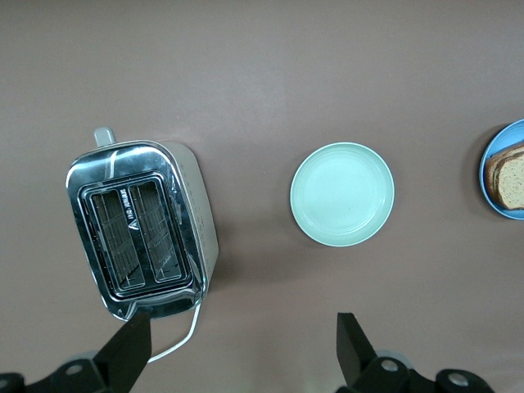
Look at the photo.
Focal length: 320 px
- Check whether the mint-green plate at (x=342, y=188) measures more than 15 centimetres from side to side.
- yes
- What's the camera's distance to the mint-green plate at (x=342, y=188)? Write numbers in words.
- sixty-one centimetres
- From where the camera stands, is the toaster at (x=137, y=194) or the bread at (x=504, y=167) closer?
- the toaster
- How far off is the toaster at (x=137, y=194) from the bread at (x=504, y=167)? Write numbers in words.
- sixty-five centimetres
